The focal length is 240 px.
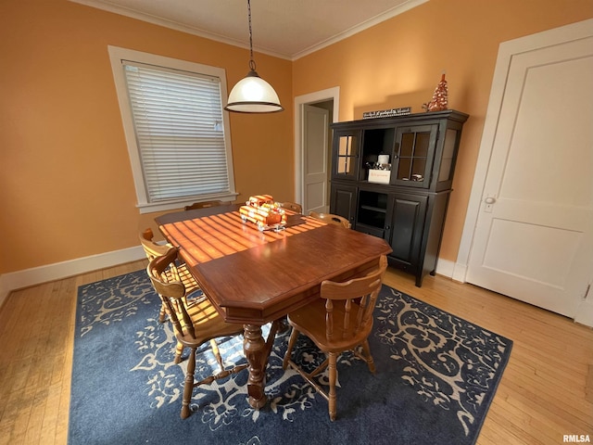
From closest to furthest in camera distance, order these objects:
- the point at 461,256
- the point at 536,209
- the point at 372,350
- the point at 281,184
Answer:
the point at 372,350
the point at 536,209
the point at 461,256
the point at 281,184

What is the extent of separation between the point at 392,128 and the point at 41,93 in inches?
136

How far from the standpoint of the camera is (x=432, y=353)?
167 cm

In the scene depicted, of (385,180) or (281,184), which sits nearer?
(385,180)

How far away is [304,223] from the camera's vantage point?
1.96 meters

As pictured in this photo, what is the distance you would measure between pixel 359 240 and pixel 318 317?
58 centimetres

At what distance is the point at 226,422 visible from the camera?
1258 millimetres

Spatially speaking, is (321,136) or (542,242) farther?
(321,136)

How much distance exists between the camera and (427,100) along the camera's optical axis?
251 centimetres

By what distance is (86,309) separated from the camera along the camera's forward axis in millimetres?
2137

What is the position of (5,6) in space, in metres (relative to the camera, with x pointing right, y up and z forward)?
(-2.48, 1.83, 2.03)

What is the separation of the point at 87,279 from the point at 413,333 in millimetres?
3308

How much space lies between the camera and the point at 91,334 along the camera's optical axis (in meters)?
1.85

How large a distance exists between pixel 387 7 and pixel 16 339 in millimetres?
4435

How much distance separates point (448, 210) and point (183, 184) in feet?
10.7

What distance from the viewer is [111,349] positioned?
1711 mm

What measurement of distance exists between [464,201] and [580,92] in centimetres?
108

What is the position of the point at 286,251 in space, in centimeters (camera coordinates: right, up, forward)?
(-6, -18, 144)

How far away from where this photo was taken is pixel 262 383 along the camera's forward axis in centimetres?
133

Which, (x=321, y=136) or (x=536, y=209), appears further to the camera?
(x=321, y=136)

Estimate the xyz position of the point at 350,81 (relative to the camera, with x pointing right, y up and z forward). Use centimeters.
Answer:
(72, 187, 316)

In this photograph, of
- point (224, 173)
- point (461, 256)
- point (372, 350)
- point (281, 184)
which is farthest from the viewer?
point (281, 184)

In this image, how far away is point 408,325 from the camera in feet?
6.37
